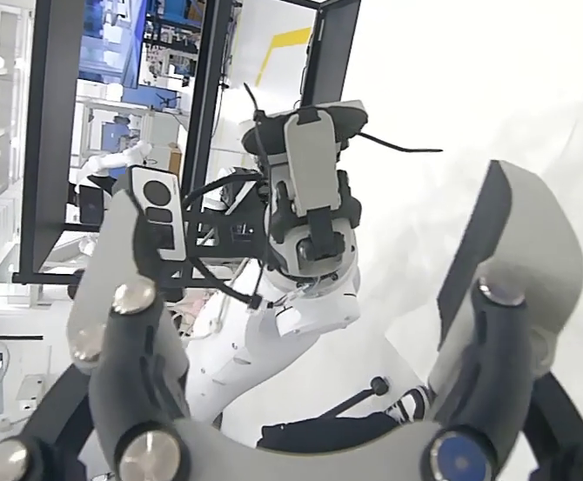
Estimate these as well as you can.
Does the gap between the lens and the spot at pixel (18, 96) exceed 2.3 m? Yes.
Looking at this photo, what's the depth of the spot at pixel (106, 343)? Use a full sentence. In camera coordinates, the spot at pixel (106, 343) has a depth of 0.086 m.
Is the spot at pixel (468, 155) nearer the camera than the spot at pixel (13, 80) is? Yes.
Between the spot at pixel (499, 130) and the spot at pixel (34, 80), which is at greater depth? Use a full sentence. Ranking the spot at pixel (499, 130) and the spot at pixel (34, 80) by depth, the farther comes out as the spot at pixel (34, 80).
